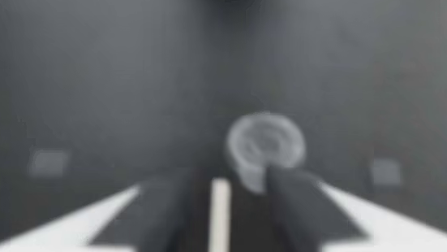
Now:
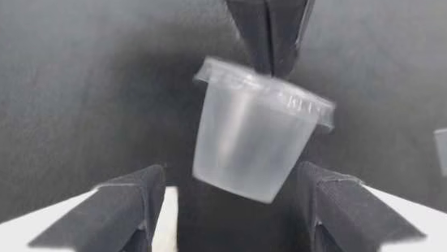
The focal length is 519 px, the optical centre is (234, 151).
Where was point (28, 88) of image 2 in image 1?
[150, 131]
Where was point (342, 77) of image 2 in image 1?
[318, 134]
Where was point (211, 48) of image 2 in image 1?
[247, 116]
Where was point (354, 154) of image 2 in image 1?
[322, 172]
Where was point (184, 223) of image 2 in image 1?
[232, 200]
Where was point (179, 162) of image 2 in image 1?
[230, 171]
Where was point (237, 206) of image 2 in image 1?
[260, 193]
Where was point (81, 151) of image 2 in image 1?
[178, 163]
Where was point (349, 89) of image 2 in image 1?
[321, 140]
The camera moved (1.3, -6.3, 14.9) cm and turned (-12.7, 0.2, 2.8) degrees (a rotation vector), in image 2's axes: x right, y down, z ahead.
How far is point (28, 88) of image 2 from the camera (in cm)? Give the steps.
Match in image 1: (150, 131)
Lens distortion: small
With the camera's turn undone = (150, 131) rotated by (12.7, -0.2, -2.8) degrees = (142, 17)
Shift in x = 142 - 28 = 114 px
Pixels from centre = 142 - 234 = -92 px
Depth = (focal length * move right - pixels from centre * move ahead) / shift = (519 * 1.3 - (-92) * 14.9) / 114 = (674.7 - (-1370.8)) / 114 = 2045.5 / 114 = 17.9 cm
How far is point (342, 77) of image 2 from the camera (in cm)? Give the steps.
Match in image 1: (318, 134)
Lens distortion: small
With the camera's turn undone = (318, 134) rotated by (12.7, -0.2, -2.8) degrees = (315, 12)
Shift in y = 12 - 77 = -65 px
Pixels from centre = 12 - 151 = -139 px
Depth = (focal length * move down - pixels from centre * move ahead) / shift = (519 * (-6.3) - (-139) * 14.9) / (-65) = (-3269.7 - (-2071.1)) / (-65) = -1198.6 / (-65) = 18.4 cm
